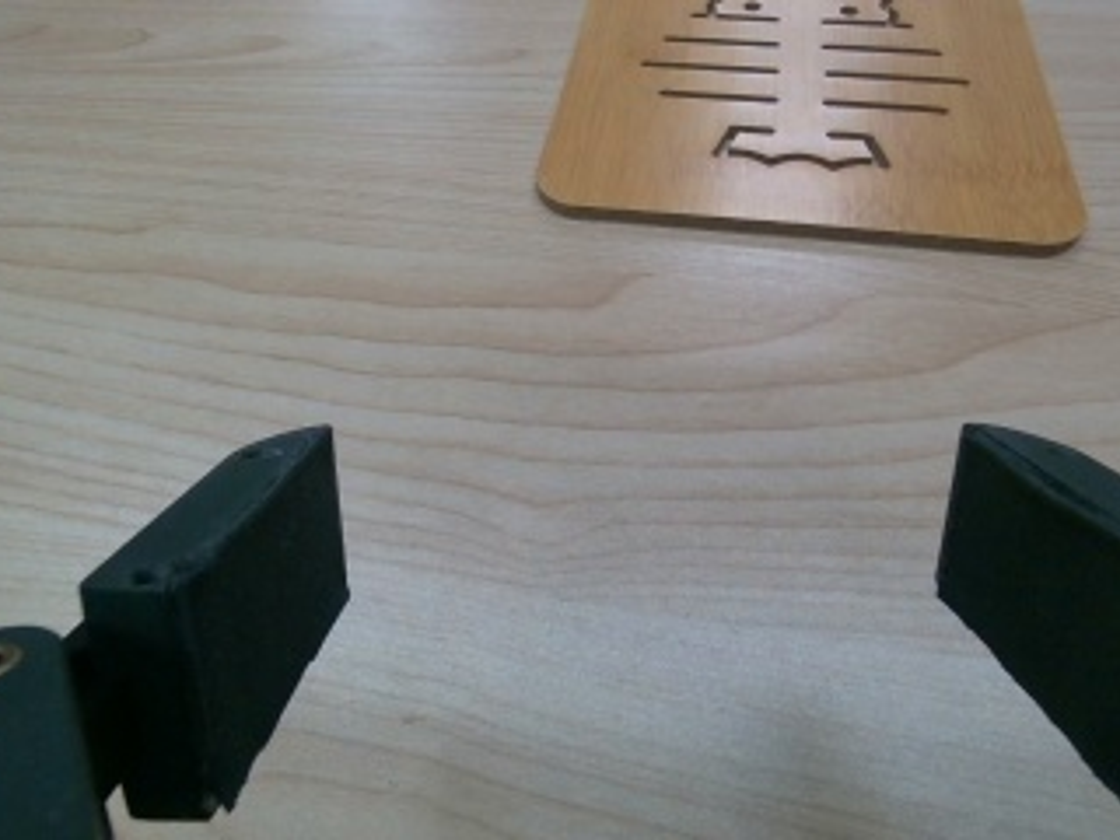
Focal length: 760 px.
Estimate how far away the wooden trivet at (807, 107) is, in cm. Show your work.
Physical size ≈ 14.0 cm
Edge pixels: (564, 87), (1060, 128)
Apparent size = √((1060 - 564)² + (128 - 87)²) = 498 px
Depth = focal length × physical size / apparent size = 760 × 14.0 / 498 = 21.4 cm
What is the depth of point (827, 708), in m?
0.129
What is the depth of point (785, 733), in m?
0.127
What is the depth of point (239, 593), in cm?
7.2
